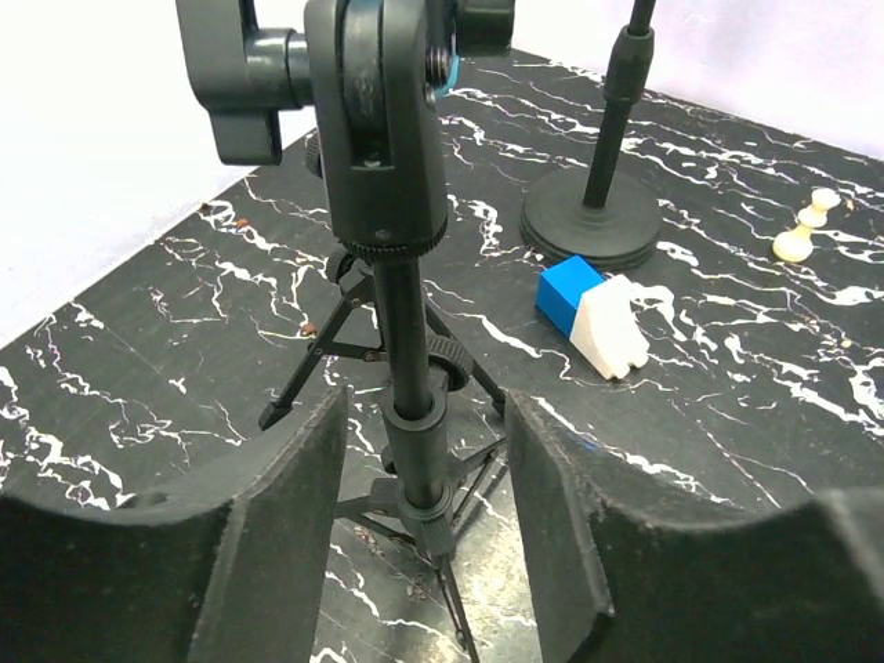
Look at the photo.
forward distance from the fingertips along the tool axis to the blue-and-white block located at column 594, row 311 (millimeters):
141
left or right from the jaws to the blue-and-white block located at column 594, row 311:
right
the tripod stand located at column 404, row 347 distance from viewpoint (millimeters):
123
